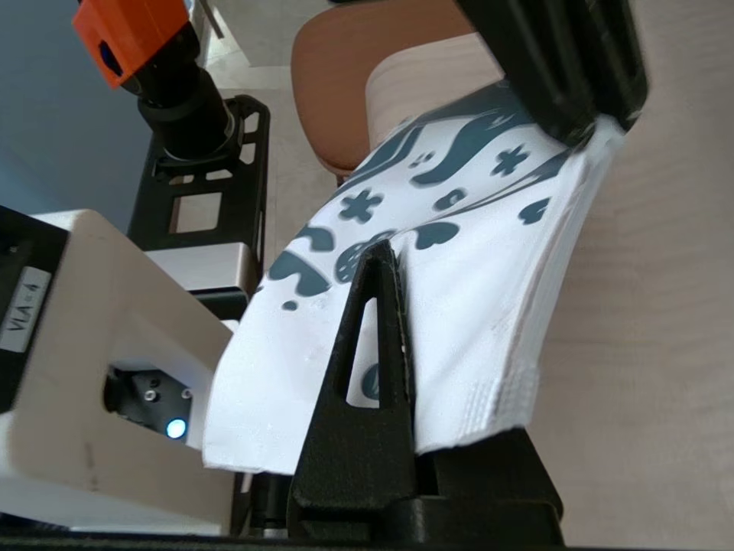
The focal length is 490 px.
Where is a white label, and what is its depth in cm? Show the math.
Position in the image: (34, 278)
Opposite edges: (8, 350), (39, 270)
Apparent size = √((39 − 8)² + (350 − 270)²) = 86 px
Real size ≈ 3.9 cm
Distance = focal length × real size / apparent size = 490 × 3.9 / 86 = 22.2 cm
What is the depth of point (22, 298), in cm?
22.3
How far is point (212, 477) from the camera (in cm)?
38.9
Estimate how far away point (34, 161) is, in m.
0.91
